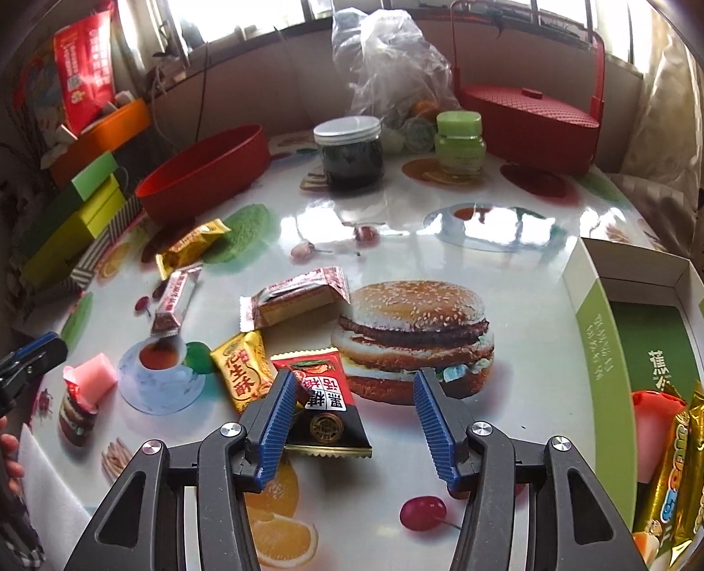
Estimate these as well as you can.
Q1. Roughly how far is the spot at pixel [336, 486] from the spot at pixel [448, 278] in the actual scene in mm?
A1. 142 mm.

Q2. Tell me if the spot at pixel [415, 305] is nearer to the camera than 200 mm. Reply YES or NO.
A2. YES.

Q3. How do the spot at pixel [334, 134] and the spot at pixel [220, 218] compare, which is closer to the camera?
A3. The spot at pixel [334, 134].

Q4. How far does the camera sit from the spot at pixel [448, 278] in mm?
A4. 179 mm.

